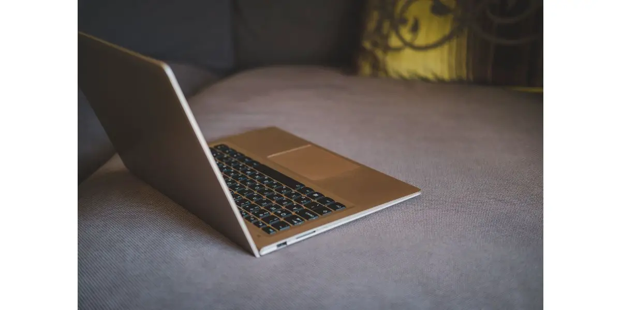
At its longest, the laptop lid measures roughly two hundred seventy-eight millimetres.
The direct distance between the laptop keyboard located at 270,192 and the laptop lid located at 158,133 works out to one hundred forty-one millimetres.
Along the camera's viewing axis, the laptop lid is eight hundred forty-seven millimetres out.
